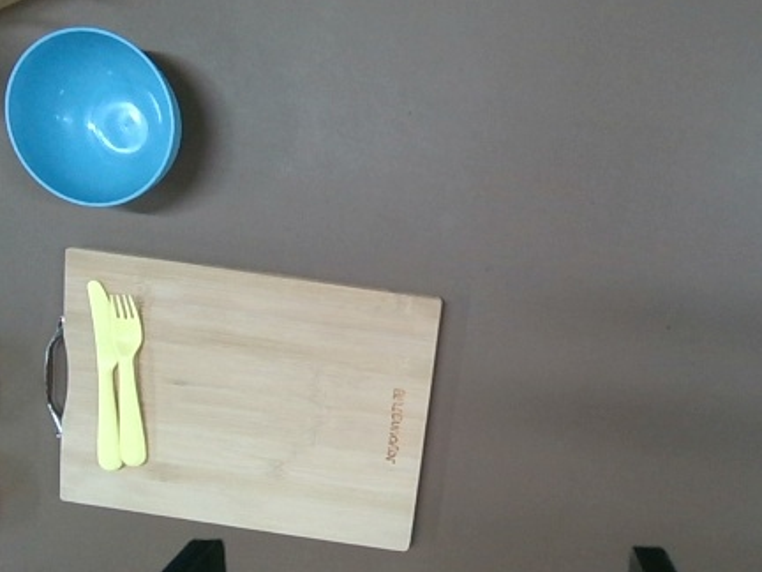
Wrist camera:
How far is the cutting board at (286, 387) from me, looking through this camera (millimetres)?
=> 607 mm
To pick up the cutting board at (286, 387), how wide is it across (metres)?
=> 0.326 m
